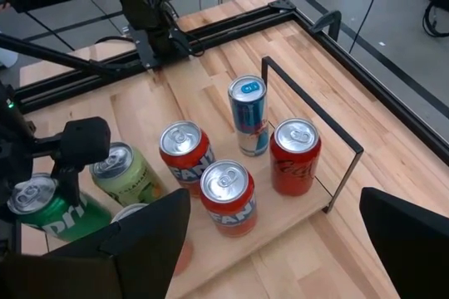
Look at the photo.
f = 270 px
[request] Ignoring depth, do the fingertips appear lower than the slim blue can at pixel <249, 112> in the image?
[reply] Yes.
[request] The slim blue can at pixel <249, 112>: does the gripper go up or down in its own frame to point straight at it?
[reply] For pointing at the slim blue can at pixel <249, 112>, the required vertical shift in the end effector's frame is down.
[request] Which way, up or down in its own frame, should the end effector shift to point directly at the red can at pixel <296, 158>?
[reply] In gripper coordinates, the vertical direction toward the red can at pixel <296, 158> is down.
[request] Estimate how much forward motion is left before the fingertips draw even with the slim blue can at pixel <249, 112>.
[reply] Along the gripper's pointing direction, the slim blue can at pixel <249, 112> lies ahead of the fingertips by 27.3 cm.
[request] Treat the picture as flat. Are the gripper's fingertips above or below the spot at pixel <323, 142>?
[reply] The gripper's fingertips appear below the spot at pixel <323, 142> in the picture.
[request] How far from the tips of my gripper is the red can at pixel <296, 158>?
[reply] Right now, the red can at pixel <296, 158> is 22.1 cm from the gripper tips.
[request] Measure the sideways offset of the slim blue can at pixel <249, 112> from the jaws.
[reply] With respect to the gripper tips, the lateral displacement of the slim blue can at pixel <249, 112> is 1.7 cm to the left.
